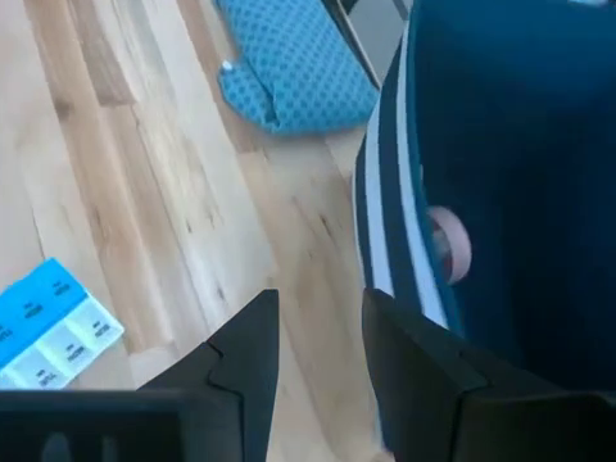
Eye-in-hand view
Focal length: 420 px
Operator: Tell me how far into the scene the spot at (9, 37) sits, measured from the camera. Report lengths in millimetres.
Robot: 424 millimeters
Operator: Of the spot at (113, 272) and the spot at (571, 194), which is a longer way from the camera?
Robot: The spot at (571, 194)
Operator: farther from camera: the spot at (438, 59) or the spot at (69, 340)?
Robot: The spot at (438, 59)
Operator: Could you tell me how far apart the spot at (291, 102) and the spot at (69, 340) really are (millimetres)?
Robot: 337 millimeters
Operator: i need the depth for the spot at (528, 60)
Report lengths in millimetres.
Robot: 404 millimeters
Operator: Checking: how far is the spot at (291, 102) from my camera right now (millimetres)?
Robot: 483 millimeters
